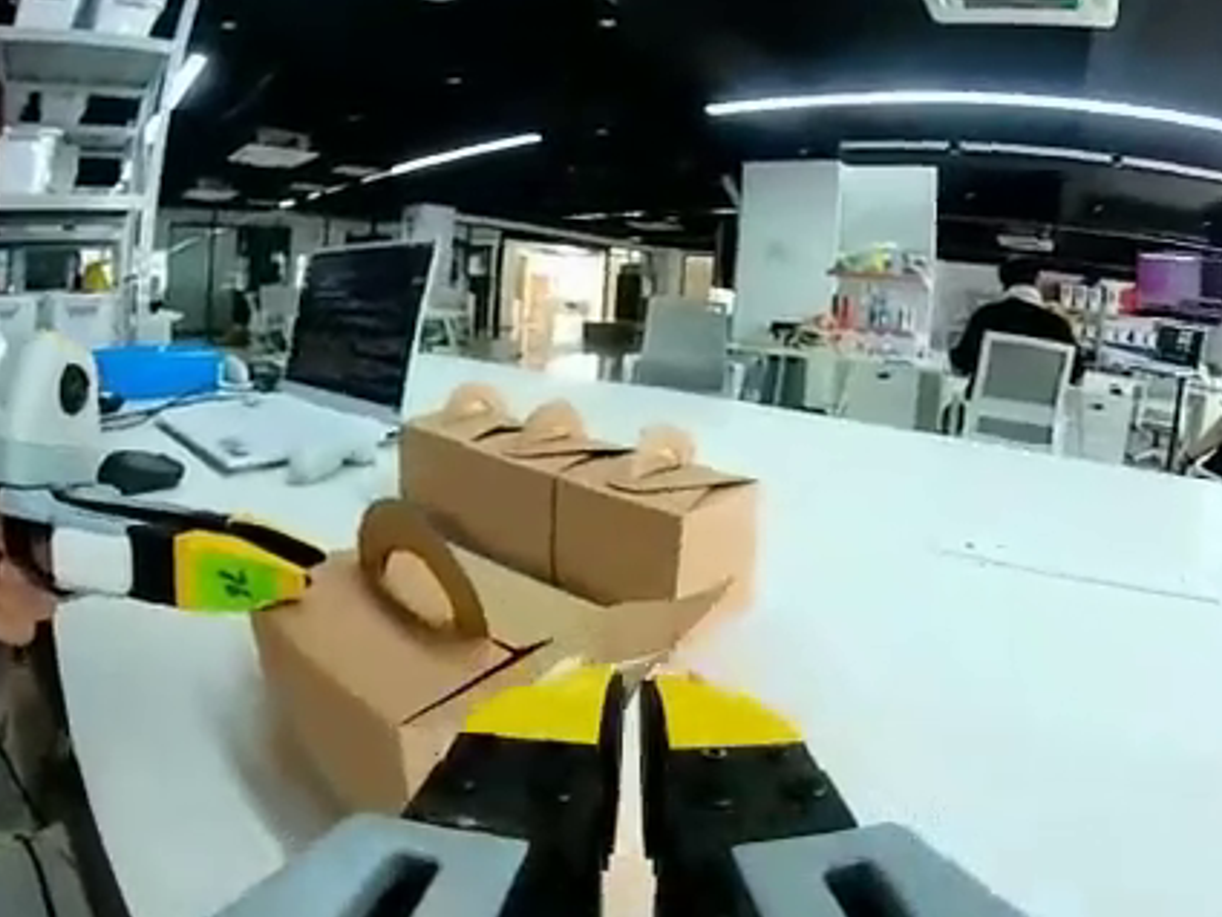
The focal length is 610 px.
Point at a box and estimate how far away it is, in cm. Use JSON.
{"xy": [658, 523], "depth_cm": 32.6}
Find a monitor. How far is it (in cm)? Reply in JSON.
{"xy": [364, 292], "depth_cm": 80.5}
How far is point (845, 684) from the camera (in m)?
0.29
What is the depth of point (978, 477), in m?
0.73
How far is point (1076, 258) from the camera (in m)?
4.50
